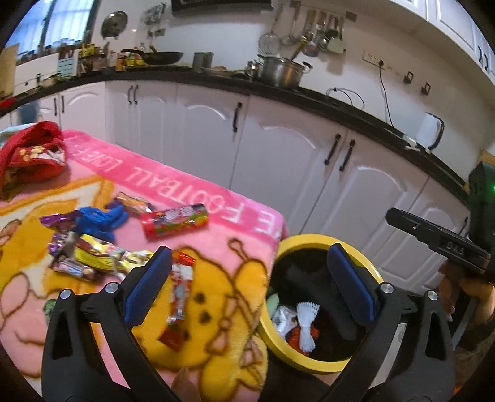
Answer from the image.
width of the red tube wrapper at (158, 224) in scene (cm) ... 3.2
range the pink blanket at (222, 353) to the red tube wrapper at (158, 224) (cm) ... 16.6
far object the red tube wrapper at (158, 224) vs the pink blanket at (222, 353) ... red tube wrapper
